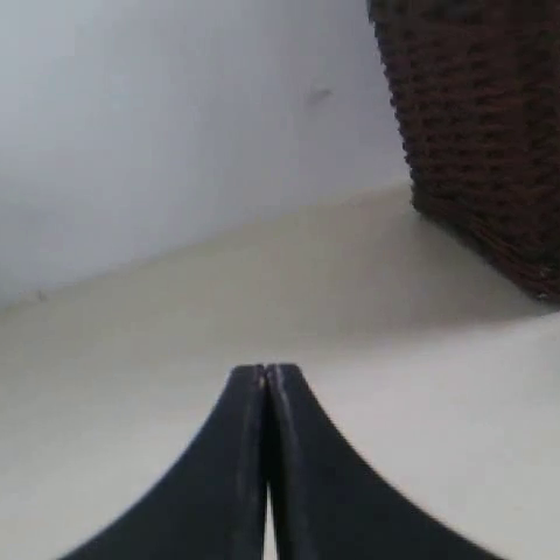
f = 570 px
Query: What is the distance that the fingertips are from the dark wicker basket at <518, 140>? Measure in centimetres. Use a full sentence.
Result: Measured at the fingertips, my distance to the dark wicker basket at <518, 140> is 34 centimetres.
